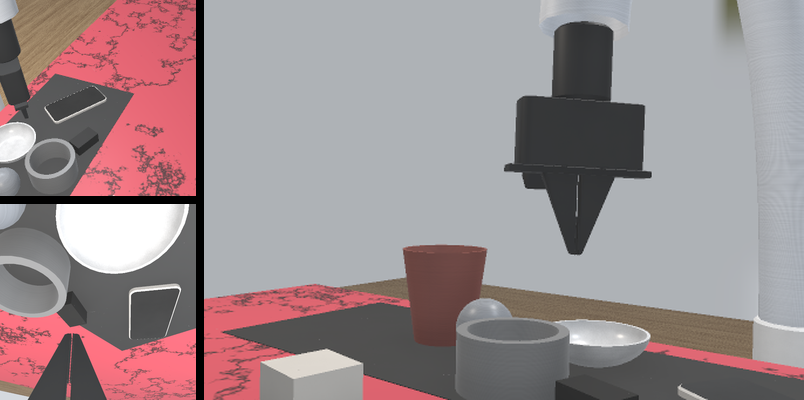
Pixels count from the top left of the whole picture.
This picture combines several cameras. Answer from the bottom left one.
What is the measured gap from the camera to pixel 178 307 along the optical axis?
0.927ft

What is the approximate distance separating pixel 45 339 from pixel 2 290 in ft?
0.60

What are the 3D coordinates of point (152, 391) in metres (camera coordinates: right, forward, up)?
(0.213, 0.697, -0.349)

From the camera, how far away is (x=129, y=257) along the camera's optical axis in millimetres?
190

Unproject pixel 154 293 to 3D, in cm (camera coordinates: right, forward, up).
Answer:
(7.6, 24.5, 1.1)

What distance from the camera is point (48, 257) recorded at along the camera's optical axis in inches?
6.54

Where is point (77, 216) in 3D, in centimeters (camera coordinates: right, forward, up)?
(-1.9, 16.2, 7.9)

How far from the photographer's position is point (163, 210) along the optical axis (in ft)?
0.52

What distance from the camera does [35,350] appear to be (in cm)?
40.9

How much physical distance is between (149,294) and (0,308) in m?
0.19

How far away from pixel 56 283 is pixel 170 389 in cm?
67.6

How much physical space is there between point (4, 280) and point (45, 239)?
80 mm

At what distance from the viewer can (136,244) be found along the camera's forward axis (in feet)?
0.61

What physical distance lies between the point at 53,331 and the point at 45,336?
3.2cm

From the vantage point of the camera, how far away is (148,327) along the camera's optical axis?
0.31 m

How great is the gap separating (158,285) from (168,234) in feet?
0.29

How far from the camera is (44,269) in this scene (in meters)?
0.16

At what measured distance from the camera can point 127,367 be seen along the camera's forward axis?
19.40 inches
